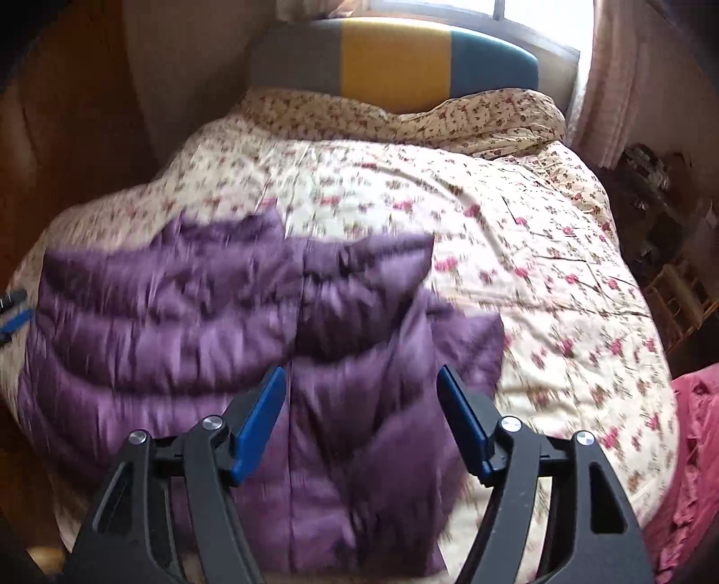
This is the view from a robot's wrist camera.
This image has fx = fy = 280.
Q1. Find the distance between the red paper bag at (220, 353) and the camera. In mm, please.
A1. can't see any red paper bag

Q2. What's the camera's distance to the surface at (228, 390) in mm?
A2. approx. 152 millimetres

Q3. Point to the purple quilted puffer jacket, then give the depth in mm.
A3. (180, 306), 171 millimetres

Q4. Tell me if the surface at (476, 357) is nearer to the camera than 300 millimetres. Answer yes or no.
A4. yes

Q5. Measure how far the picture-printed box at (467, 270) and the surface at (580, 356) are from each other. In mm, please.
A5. picture-printed box not visible

